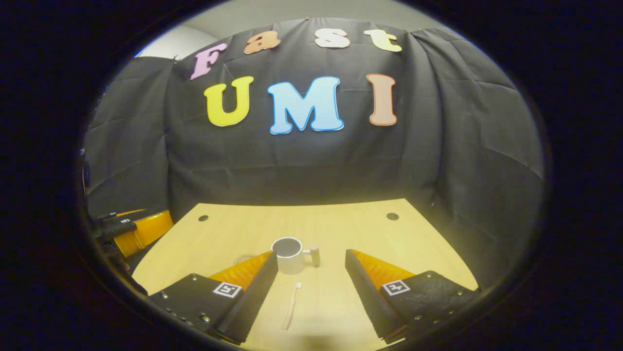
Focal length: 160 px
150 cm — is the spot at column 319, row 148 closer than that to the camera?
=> Yep
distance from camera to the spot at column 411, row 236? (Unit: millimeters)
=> 463 mm
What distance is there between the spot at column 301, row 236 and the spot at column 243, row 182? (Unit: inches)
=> 19.8 in
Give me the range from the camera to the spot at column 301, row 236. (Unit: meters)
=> 0.572 m
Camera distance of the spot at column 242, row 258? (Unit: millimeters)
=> 463 mm
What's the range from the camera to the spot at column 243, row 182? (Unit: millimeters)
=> 851 mm
